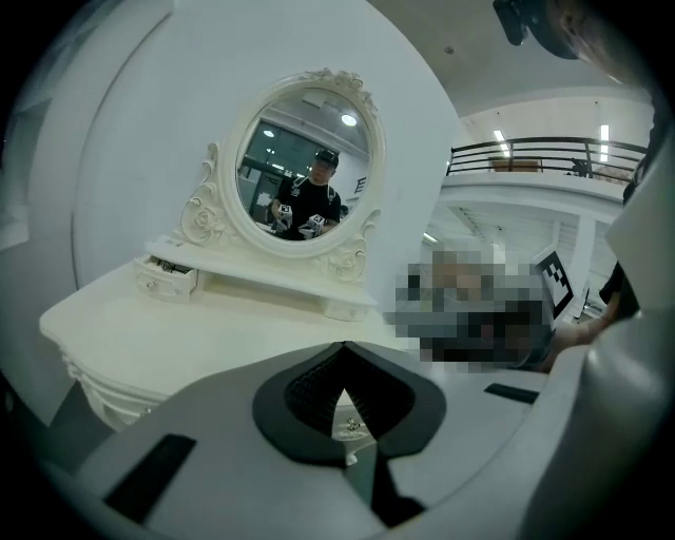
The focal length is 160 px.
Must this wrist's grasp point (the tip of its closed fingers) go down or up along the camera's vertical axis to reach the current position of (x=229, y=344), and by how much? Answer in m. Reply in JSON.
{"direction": "down", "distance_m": 0.104}

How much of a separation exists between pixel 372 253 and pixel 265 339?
0.49 meters

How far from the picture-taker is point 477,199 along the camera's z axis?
6.442 ft

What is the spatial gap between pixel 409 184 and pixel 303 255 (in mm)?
545

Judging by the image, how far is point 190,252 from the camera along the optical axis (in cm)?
35.5

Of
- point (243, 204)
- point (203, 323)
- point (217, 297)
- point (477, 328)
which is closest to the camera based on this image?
point (477, 328)

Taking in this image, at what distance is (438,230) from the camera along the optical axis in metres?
3.79

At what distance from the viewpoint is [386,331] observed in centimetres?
56.9

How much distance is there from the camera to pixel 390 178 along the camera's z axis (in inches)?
22.18

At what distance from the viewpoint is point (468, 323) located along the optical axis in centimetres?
10.5

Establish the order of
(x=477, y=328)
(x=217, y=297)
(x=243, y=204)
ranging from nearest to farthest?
(x=477, y=328) < (x=217, y=297) < (x=243, y=204)

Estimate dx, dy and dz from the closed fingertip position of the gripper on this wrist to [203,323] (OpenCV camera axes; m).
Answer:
(-0.308, 0.071, 0.171)

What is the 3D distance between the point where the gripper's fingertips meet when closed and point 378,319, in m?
0.60

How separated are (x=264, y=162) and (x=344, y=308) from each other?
55.7 cm

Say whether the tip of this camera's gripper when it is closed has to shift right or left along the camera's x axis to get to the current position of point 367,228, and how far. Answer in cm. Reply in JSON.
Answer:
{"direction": "right", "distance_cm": 10.3}

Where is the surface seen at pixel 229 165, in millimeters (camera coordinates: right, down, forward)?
(-320, -302, 367)

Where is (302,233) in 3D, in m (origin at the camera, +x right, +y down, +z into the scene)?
(-0.127, -0.119, 0.545)

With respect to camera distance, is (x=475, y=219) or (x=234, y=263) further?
(x=475, y=219)

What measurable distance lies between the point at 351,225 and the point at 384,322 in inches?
16.77

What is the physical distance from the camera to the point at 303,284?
48.9 centimetres

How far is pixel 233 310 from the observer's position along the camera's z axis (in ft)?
1.21

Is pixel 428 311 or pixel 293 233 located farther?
pixel 293 233

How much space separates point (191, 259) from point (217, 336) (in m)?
0.22

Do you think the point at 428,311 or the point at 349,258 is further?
the point at 349,258

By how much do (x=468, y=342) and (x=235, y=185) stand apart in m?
0.61

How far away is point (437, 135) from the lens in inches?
23.62

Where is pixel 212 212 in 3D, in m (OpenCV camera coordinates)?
(-0.377, -0.166, 0.392)
